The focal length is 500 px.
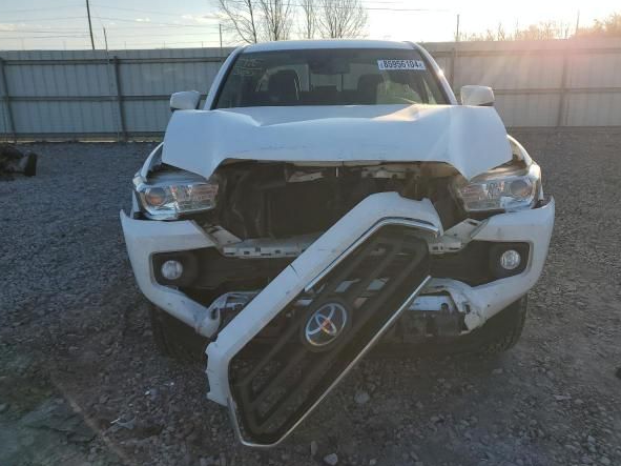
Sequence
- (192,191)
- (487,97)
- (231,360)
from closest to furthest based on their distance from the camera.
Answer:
(231,360) < (192,191) < (487,97)

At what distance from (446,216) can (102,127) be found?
561 inches

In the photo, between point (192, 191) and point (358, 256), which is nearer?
point (358, 256)

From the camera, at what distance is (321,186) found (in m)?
2.43

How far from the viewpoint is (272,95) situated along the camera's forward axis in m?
3.57

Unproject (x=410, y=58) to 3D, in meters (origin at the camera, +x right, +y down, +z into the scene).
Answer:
(0.77, -1.34, 3.80)

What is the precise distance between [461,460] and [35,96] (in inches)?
624

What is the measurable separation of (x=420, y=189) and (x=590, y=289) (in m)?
2.20

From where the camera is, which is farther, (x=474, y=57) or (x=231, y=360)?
(x=474, y=57)

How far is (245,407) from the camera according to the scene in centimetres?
196

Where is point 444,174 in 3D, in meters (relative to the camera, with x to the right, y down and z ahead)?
(0.62, -0.27, 2.30)

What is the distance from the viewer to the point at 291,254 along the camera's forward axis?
2.22 m

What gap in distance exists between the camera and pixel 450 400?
2.48 meters

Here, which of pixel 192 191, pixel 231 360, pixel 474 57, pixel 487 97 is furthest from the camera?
pixel 474 57

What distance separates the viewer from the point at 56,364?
2.87 m

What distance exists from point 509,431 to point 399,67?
257cm

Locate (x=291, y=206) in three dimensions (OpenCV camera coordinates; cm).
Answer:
(-9, -13, 243)

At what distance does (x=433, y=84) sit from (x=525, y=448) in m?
2.55

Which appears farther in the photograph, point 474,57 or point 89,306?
point 474,57

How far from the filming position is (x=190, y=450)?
7.12 feet

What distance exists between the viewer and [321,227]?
243cm

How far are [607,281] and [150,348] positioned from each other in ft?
11.1

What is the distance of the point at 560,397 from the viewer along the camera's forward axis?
247 cm
